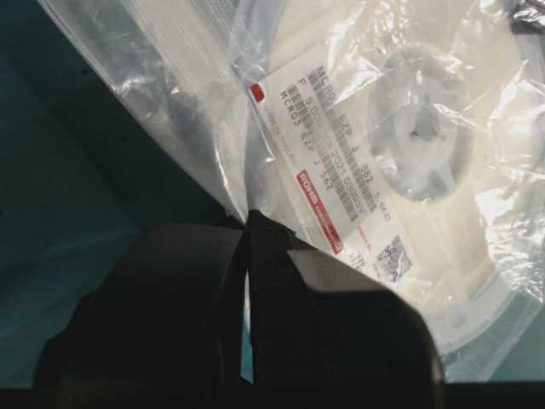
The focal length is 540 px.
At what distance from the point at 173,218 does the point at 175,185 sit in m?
0.010

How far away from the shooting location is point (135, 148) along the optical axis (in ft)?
0.492

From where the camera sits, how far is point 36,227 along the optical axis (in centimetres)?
13.6

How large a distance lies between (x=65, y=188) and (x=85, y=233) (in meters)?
0.013

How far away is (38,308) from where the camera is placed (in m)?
0.137

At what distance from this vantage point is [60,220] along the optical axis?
5.49 inches

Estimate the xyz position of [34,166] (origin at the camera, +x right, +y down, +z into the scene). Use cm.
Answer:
(-5.7, -0.9, 13.6)

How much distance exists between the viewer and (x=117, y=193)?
0.147 m

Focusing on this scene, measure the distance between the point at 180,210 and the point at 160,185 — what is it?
0.018 metres

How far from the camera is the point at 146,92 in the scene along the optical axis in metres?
0.160

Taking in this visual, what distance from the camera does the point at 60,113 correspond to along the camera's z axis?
0.138 meters

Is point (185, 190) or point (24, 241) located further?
point (185, 190)

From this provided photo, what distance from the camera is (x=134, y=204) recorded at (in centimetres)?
15.0

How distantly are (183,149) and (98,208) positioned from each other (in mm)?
33

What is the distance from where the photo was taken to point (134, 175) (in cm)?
15.0

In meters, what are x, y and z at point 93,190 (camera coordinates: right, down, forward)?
(-0.045, -0.003, 0.144)

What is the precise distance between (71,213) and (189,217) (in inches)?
1.63

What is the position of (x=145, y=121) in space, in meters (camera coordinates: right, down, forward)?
(-0.035, -0.024, 0.162)

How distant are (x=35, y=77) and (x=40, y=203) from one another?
3.1cm

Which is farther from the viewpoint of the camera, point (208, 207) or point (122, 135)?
point (208, 207)

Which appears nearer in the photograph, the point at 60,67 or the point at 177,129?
the point at 60,67
